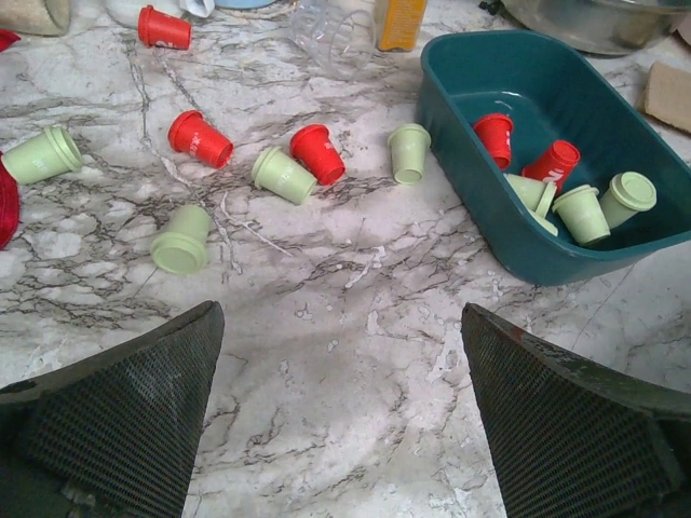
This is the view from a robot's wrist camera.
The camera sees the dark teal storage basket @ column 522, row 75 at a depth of 42.5 centimeters.
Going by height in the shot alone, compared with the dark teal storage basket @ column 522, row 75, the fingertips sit lower.
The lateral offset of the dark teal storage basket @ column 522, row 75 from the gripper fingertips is 18.5 centimeters to the right.
